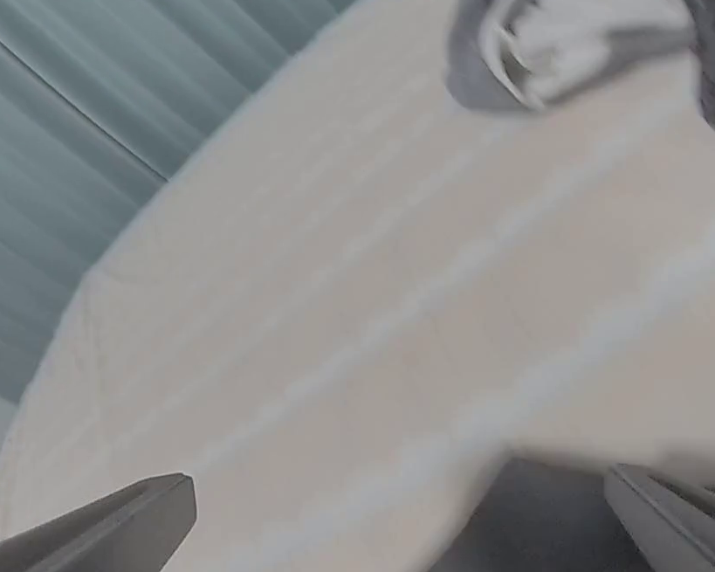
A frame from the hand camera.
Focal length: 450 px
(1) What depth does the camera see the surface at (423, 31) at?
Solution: Roughly 45.3 cm from the viewpoint.
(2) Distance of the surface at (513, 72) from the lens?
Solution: About 23.3 cm from the camera.
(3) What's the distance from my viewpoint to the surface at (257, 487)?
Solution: About 22.9 cm from the camera.
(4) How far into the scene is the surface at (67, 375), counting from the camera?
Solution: 71.3 cm.
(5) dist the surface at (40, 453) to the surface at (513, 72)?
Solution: 76.9 cm
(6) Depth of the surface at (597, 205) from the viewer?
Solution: Close to 17.7 cm.
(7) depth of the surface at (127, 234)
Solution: I'd say 109.7 cm.
